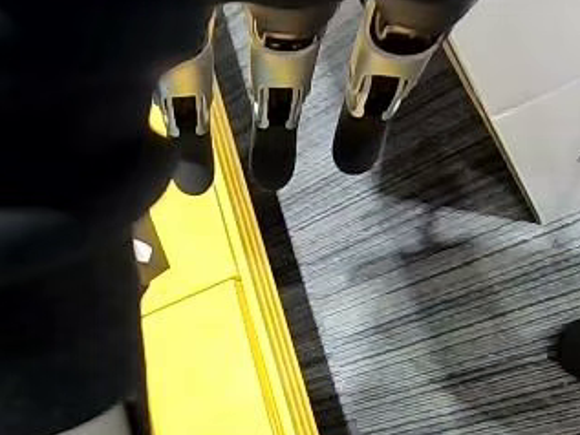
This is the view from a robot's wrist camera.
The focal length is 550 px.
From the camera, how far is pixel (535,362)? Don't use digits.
five hundred fifty-three millimetres
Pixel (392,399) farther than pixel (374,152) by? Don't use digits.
four hundred forty-three millimetres
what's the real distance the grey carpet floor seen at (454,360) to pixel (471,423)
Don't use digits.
sixty-five millimetres
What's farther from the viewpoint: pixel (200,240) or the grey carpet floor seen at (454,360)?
the grey carpet floor seen at (454,360)
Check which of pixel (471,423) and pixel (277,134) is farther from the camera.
pixel (471,423)
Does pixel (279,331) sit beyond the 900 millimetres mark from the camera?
nope
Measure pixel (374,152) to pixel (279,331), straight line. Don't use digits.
three hundred fifty-eight millimetres
